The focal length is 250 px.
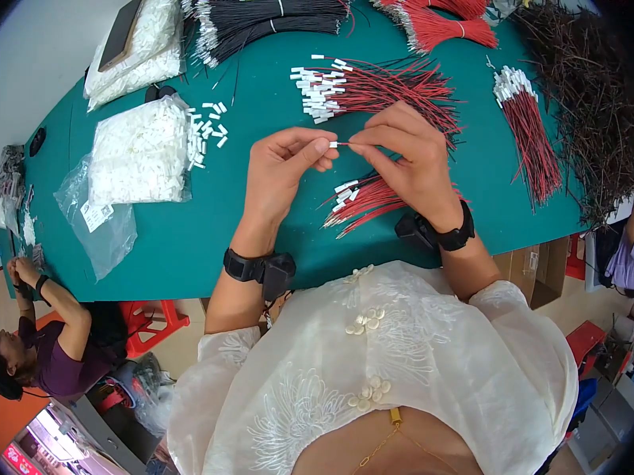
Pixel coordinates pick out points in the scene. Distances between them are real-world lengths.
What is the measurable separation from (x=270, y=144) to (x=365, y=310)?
0.646 ft

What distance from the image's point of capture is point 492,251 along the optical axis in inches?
14.01

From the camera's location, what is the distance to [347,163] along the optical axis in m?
0.334

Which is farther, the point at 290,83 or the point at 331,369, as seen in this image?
the point at 290,83

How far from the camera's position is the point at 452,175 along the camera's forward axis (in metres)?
0.336

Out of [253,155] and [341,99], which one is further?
[341,99]

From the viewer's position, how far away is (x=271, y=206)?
0.251 metres

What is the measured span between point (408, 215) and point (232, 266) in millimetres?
226

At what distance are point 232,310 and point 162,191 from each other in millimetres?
207

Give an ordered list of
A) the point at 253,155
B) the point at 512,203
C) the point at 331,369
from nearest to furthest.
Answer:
the point at 331,369
the point at 253,155
the point at 512,203

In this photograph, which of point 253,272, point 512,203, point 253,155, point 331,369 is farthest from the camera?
point 512,203

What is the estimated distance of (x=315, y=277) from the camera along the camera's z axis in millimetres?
377

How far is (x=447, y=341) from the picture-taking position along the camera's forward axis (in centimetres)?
18.6

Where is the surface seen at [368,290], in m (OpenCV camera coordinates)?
(0.057, 0.058, 0.262)

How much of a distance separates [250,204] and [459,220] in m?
0.232

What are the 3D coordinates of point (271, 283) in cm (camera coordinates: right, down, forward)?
(-5.5, 5.6, 28.9)

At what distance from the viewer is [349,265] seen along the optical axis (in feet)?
1.213

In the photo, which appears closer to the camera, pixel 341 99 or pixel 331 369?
pixel 331 369

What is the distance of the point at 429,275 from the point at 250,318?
280 mm

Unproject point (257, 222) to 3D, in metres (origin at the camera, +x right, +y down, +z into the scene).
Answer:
(-0.063, -0.016, 0.255)

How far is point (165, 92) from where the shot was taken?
1.035 ft

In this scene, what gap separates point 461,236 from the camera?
24.9 cm

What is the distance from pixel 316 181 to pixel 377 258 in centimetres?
14.7
